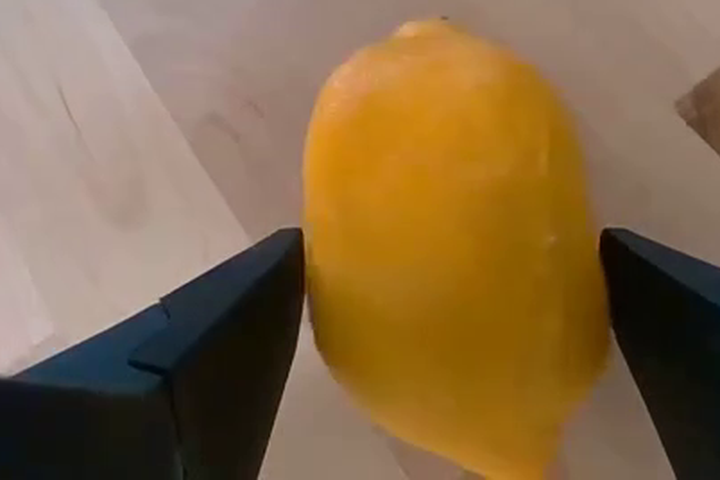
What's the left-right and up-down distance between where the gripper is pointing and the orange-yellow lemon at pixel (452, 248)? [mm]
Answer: left 3 millimetres, up 16 millimetres
